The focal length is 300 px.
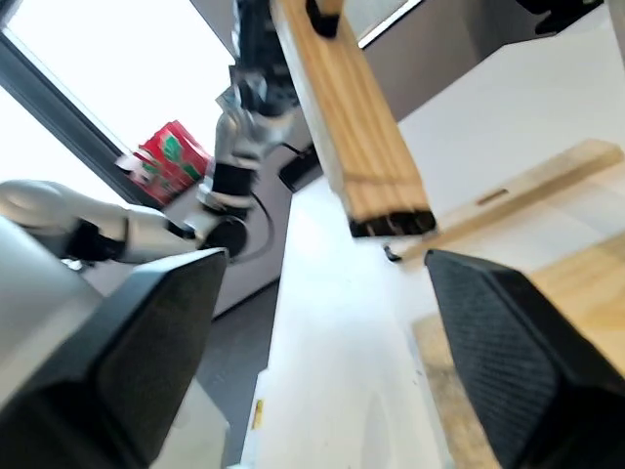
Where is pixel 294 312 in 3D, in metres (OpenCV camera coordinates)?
(-0.030, 0.085, 0.398)

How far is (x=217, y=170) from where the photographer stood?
15.33 inches

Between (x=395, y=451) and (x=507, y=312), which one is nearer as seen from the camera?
(x=507, y=312)

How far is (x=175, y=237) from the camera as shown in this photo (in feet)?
1.283

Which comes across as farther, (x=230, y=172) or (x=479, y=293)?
(x=230, y=172)

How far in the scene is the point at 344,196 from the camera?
14.4 cm

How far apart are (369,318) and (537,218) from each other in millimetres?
183

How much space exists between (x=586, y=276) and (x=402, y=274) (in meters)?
0.154

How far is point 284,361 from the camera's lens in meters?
0.340

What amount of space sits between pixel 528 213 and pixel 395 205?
0.701ft

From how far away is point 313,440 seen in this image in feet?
0.807

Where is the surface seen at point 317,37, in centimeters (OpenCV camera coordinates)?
(0.1, -12.1, 16.9)

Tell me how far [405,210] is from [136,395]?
0.129 metres

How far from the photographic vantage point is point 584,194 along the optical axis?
26.2cm

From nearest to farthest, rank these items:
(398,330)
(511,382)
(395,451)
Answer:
1. (511,382)
2. (395,451)
3. (398,330)

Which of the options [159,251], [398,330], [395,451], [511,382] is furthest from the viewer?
[159,251]

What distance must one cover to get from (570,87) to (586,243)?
0.307 metres

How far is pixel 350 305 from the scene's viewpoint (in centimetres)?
34.3

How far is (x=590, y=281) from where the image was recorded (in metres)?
0.200

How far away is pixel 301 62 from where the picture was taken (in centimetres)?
16.1

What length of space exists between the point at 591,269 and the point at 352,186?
0.622 ft

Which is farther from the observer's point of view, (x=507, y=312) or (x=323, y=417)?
(x=323, y=417)

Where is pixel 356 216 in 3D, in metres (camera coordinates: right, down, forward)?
(0.019, -0.016, 0.139)
